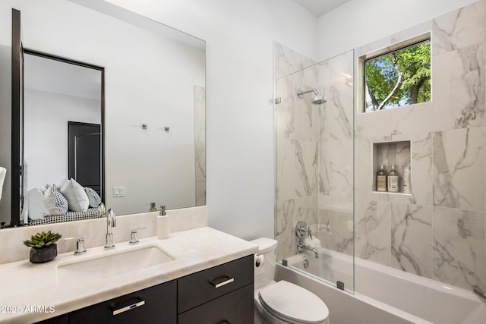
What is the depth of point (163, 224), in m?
1.368
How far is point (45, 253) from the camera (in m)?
1.014
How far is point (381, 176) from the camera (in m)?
2.186
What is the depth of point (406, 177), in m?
2.059
